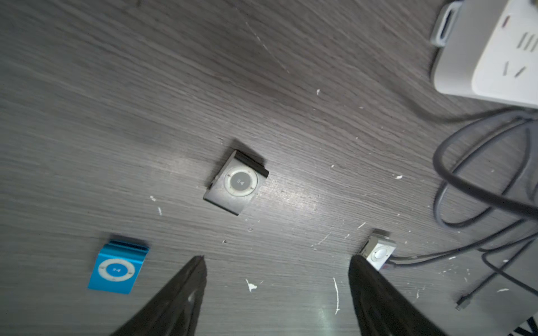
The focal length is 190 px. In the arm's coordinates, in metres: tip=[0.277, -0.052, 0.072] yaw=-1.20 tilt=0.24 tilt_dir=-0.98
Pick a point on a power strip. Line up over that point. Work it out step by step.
Power strip: at (495, 52)
Going straight down, the gripper lands at: (256, 198)
Gap right in the picture ≈ 0.135 m
Gap up in the picture ≈ 0.094 m
Picture right, in the arm's axes = (cos(yaw), sin(yaw)) = (cos(-1.20), sin(-1.20)) = (0.362, -0.932)
Picture up, in the arm's axes = (-sin(yaw), cos(yaw)) = (0.932, 0.362)
Move = gap right × picture right + gap up × picture up = 0.135 × (0.362, -0.932) + 0.094 × (0.932, 0.362) = (0.136, -0.092) m
Target = tip + move = (0.277, -0.052) + (0.136, -0.092) = (0.413, -0.144) m
Distance to move = √(0.136² + (-0.092)²) = 0.164 m
Lined up before moving (within 0.02 m)? 0.164 ≥ 0.02, so no
